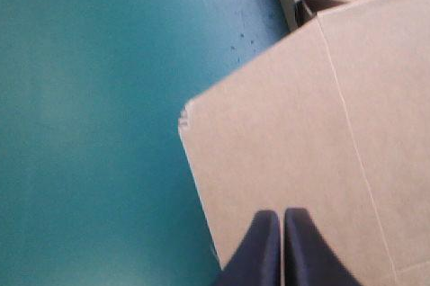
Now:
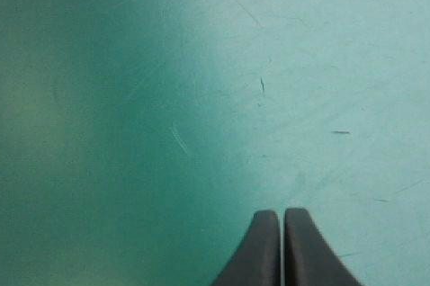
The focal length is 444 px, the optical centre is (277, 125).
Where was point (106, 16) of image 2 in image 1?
[159, 151]
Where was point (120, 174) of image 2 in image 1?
[173, 284]
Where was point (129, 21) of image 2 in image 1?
[176, 155]
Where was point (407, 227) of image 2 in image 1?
out of view
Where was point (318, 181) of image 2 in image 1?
out of view
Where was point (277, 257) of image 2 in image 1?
on the gripper
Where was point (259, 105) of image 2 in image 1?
hidden
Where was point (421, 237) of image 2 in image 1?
out of view
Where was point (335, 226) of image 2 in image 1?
out of view
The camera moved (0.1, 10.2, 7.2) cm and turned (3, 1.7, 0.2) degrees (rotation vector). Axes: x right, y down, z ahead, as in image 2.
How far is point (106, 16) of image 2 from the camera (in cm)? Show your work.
Match in image 1: (159, 151)
Lens distortion: small
With the camera's turn undone = (159, 151) rotated by (-3, -1.7, -0.2) degrees = (144, 175)
Disparity in y = 175 - 16 = 159 px
Pixels from centre = 175 - 125 = 50 px
Depth = (focal length * move down - pixels from centre * move ahead) / disparity = (444 * 10.2 - 50 * 7.2) / 159 = (4528.8 - 360) / 159 = 4168.8 / 159 = 26.2 cm
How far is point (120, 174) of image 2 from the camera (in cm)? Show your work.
Match in image 1: (173, 284)
Lens distortion: small
With the camera's turn undone = (173, 284) rotated by (-3, -1.7, -0.2) degrees = (157, 312)
Disparity in y = 312 - 174 = 138 px
Pixels from centre = 312 - 125 = 187 px
Depth = (focal length * move down - pixels from centre * move ahead) / disparity = (444 * 10.2 - 187 * 7.2) / 138 = (4528.8 - 1346.4) / 138 = 3182.4 / 138 = 23.1 cm
